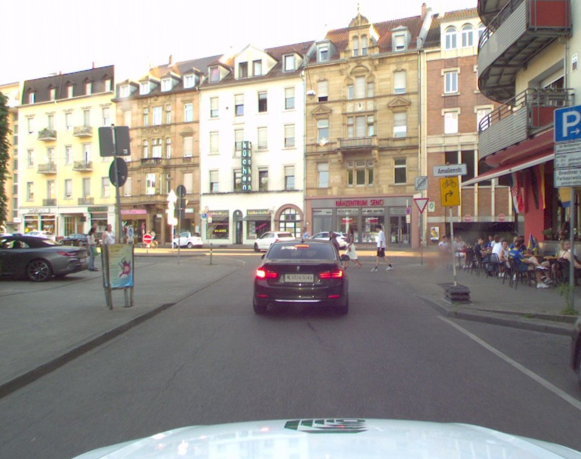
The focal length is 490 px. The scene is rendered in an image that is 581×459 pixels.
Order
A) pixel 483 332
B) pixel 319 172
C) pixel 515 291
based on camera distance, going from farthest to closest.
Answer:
pixel 319 172
pixel 515 291
pixel 483 332

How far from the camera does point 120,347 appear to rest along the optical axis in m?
6.98

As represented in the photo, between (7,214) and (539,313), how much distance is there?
505 inches

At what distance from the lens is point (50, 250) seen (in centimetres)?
1547

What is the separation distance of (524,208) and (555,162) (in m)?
8.57

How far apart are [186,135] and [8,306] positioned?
43757 mm

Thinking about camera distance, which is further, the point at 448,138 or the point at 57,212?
the point at 57,212

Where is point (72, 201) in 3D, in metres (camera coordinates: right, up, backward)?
(-25.15, 3.26, -59.39)

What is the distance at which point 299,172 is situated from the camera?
46.4 metres

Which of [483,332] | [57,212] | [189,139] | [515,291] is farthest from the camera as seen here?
[57,212]

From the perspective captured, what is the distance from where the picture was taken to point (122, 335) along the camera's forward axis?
7.93 meters

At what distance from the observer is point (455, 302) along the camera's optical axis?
1016 cm

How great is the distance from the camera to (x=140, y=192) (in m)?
54.7

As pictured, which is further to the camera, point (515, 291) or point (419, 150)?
point (419, 150)

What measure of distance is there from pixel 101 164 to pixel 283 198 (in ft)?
76.9

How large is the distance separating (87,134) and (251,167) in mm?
21625

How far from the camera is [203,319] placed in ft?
29.8

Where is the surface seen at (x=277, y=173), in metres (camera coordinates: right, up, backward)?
(-1.10, 5.30, -47.47)

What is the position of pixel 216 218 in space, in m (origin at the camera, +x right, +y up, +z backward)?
(-7.13, 1.09, -49.53)

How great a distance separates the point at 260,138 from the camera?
4843 centimetres

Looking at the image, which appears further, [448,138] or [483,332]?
[448,138]

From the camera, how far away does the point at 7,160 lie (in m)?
13.3

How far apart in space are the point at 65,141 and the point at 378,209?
1535 inches
